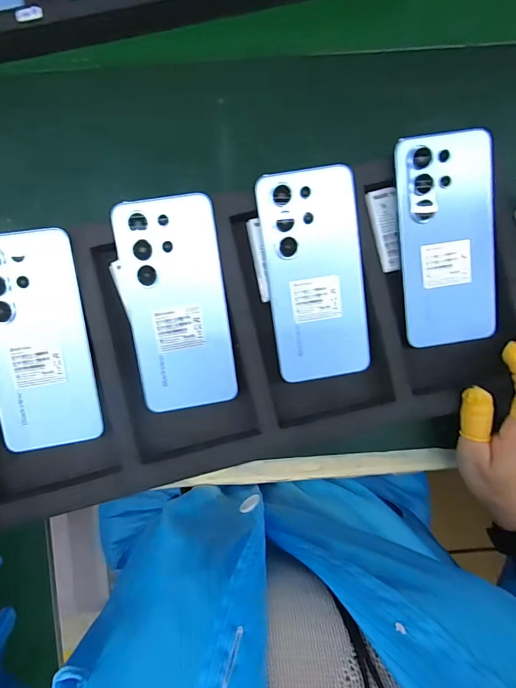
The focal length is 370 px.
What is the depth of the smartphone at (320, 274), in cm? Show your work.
Edges: (302, 171), (331, 378)
Actual size parallel to the image plane ~ 17.3 cm
Apparent size = sqrt((331 - 302)**2 + (378 - 171)**2) = 209 px
Depth = focal length * actual size / apparent size = 370 * 17.3 / 209 = 30.6 cm
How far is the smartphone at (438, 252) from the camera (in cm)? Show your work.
Edges: (442, 133), (455, 344)
Actual size parallel to the image plane ~ 17.6 cm
Apparent size = sqrt((455 - 442)**2 + (344 - 133)**2) = 211 px
Depth = focal length * actual size / apparent size = 370 * 17.6 / 211 = 30.9 cm
